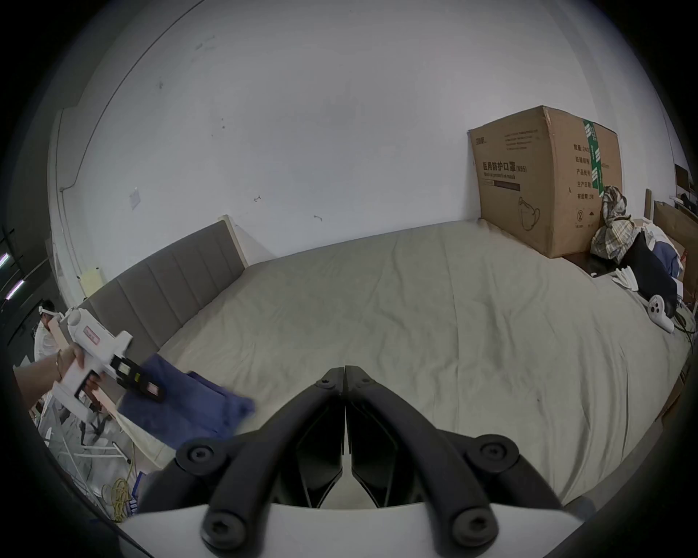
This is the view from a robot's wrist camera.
Estimate the true distance between the spot at (305, 177) and the spot at (457, 411). I need it in m. ~1.162 metres
Which is farther out, the spot at (441, 290) or the spot at (314, 295)? the spot at (314, 295)
What is the direct line distance between the spot at (314, 295) and the spot at (445, 283)? I need it in m. ~0.400 metres
Is the spot at (445, 283) at less than 0.9 metres from the camera? (Y/N) Y
Which lies at the greater depth: the spot at (457, 411) or the spot at (520, 331)? the spot at (520, 331)
Depth estimate for the spot at (517, 284), please. I need it in m. ~0.423 metres
How far away does the spot at (305, 177) sit from the point where this was shot? I need it in m. ~1.031 metres
